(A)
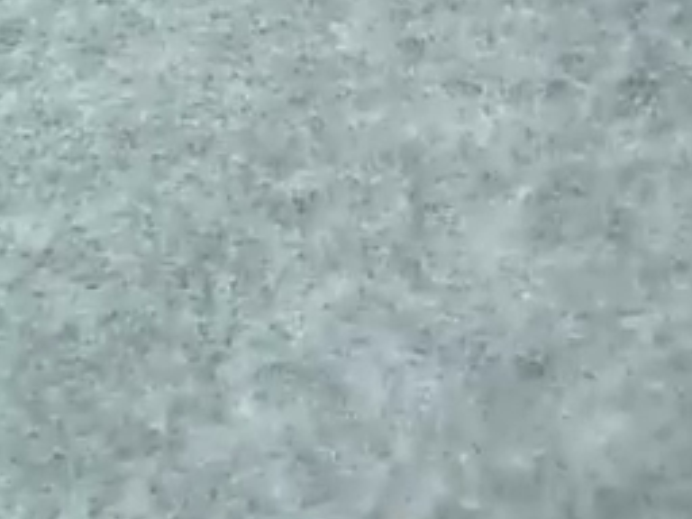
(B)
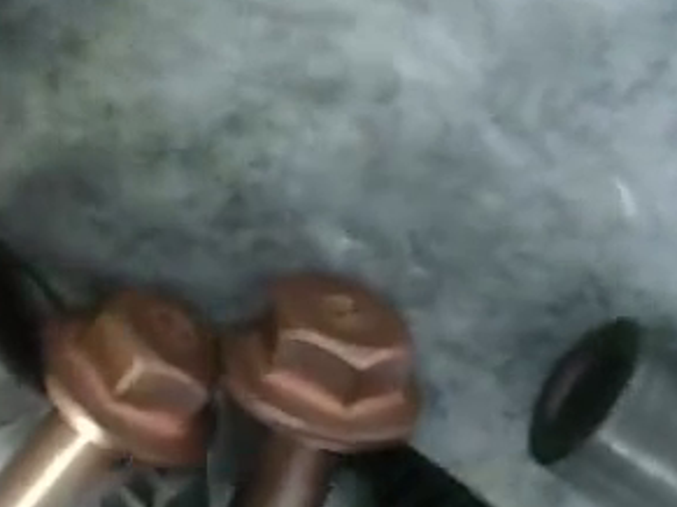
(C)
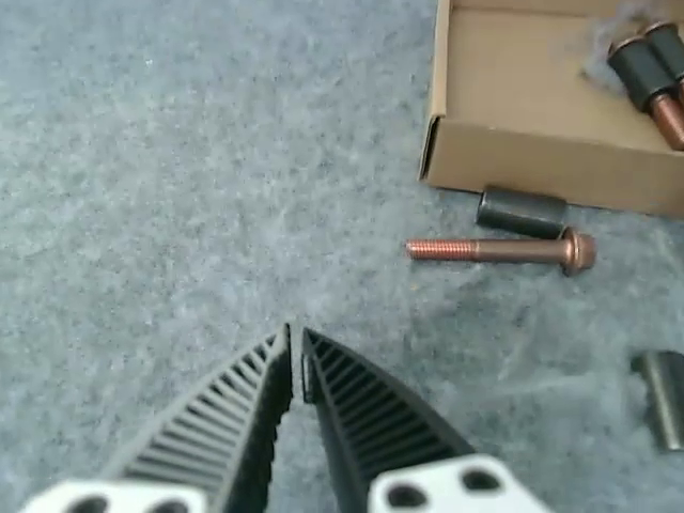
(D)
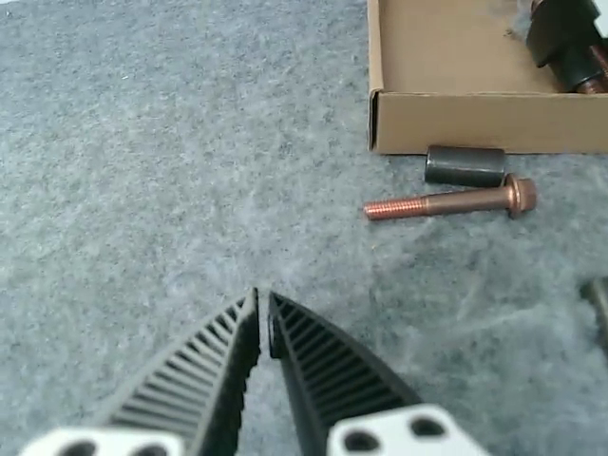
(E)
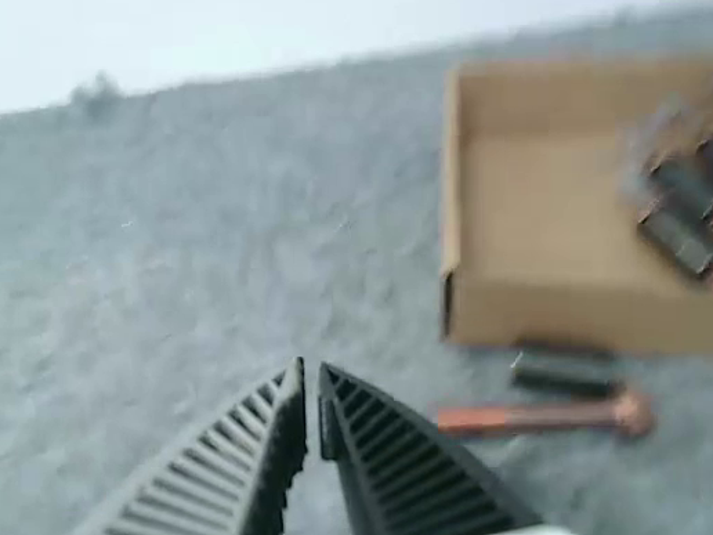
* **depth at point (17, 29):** 427 millimeters
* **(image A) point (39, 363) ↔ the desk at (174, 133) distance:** 44 millimeters
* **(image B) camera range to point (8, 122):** 117 millimeters
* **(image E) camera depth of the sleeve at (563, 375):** 216 millimeters
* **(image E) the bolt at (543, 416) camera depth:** 211 millimeters
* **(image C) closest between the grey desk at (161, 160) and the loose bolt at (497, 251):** the loose bolt
